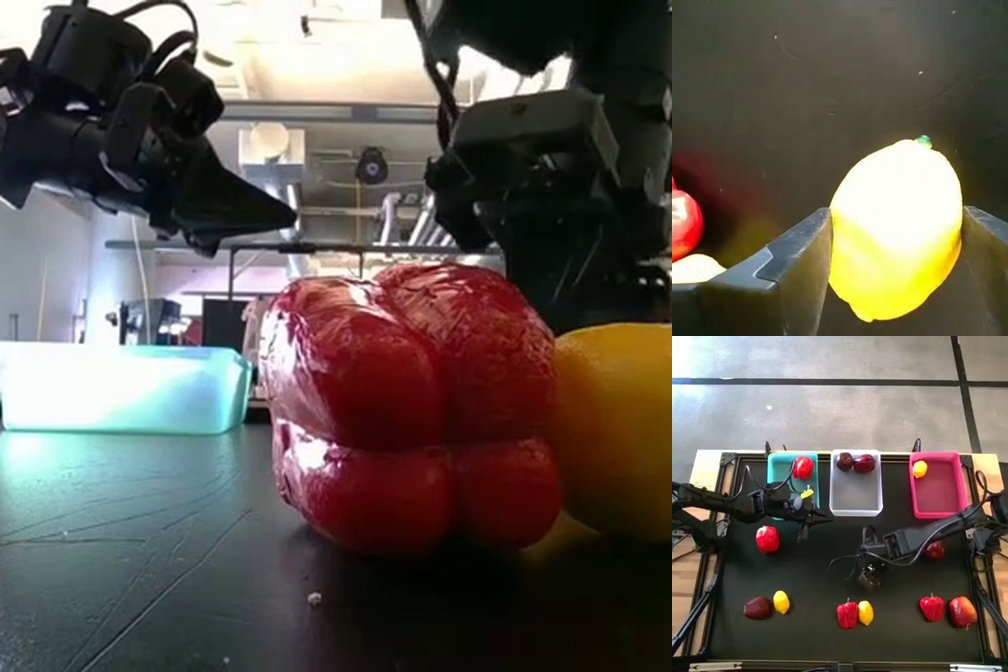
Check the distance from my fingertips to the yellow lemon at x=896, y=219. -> approx. 1.3 centimetres
